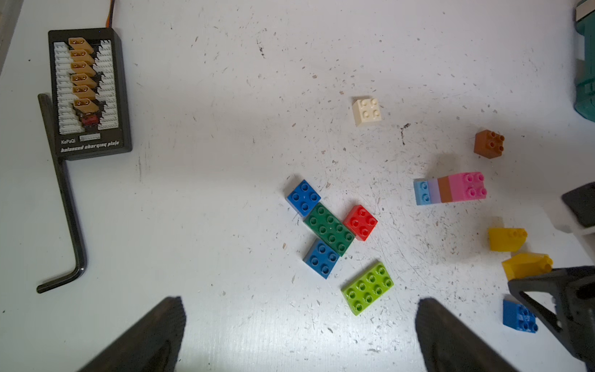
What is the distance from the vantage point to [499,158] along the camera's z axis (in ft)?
1.248

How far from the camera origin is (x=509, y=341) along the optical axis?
1.115ft

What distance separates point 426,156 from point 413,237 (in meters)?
0.116

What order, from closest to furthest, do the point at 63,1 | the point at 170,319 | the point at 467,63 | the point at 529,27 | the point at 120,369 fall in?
the point at 120,369, the point at 170,319, the point at 63,1, the point at 467,63, the point at 529,27

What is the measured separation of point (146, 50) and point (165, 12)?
5.8 cm

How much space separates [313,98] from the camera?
1.115 ft

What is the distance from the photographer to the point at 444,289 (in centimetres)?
33.4

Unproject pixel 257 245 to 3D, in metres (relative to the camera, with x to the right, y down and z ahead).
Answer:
(-0.049, 0.067, 0.301)

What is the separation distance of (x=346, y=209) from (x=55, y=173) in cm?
34.5

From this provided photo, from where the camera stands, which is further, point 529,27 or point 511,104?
point 529,27

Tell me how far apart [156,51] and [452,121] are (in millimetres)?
441

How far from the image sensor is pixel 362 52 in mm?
364

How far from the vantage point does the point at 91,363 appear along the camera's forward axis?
0.066 meters

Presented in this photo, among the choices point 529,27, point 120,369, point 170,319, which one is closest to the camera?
point 120,369

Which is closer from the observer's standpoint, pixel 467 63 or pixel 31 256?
pixel 31 256

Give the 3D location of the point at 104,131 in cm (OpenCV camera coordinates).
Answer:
(-21.8, -5.8, 27.2)

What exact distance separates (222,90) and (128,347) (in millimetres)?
302

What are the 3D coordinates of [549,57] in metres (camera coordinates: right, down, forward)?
(0.469, -0.224, 0.432)

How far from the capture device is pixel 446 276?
33.7 centimetres

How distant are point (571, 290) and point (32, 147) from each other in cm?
56.2

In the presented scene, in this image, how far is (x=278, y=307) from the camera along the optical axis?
0.297m

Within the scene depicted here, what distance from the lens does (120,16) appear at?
30.8 centimetres

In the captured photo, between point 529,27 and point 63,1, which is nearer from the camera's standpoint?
point 63,1
